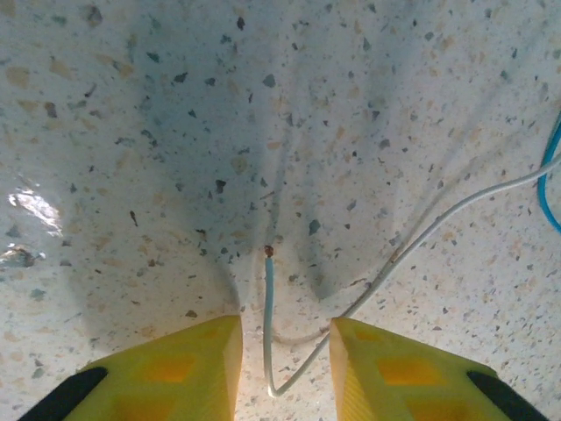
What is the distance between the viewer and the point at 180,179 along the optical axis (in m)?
0.08

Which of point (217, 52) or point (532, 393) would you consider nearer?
point (217, 52)

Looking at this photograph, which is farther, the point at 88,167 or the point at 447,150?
the point at 447,150

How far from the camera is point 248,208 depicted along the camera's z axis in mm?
84

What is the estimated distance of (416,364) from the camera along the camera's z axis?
0.229 feet

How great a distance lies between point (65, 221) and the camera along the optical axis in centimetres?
7.3

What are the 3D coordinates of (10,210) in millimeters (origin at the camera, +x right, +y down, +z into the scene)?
(-55, 0, 69)

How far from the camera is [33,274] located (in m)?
0.07

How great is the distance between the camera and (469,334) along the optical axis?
0.13 metres

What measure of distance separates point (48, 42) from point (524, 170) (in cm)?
13.0

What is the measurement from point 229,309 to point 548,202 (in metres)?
0.11

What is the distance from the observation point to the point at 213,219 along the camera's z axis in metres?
0.08

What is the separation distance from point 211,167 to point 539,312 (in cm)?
14.2

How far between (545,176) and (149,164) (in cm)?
12.0

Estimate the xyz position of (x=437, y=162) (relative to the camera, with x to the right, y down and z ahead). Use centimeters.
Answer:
(4.5, -1.3, 9.7)

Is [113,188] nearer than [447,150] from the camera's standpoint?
Yes

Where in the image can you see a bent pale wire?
(267, 307)

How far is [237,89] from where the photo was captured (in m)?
0.07
